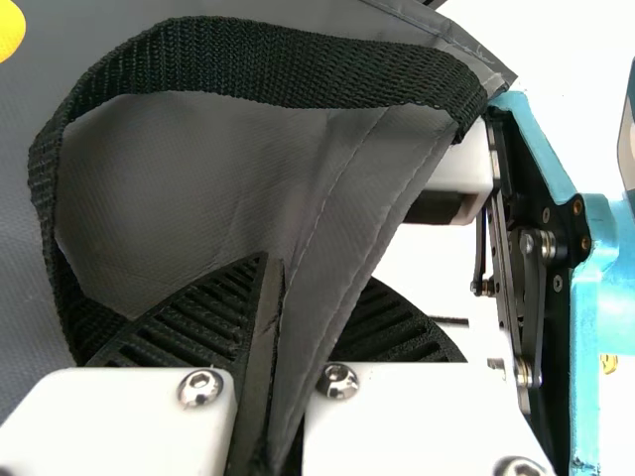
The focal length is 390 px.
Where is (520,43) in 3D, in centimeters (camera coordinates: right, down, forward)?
(28.0, -26.1, 52.9)

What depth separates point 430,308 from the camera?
43.6 cm

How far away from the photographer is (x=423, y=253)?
0.441 m

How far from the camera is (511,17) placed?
0.470 metres

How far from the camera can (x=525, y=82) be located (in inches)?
23.98

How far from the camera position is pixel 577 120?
69.3 centimetres

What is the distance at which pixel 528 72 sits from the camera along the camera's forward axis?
619mm

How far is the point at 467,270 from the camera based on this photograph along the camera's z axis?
47.6 centimetres

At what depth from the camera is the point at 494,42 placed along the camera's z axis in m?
0.516

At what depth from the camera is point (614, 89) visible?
67.4 centimetres
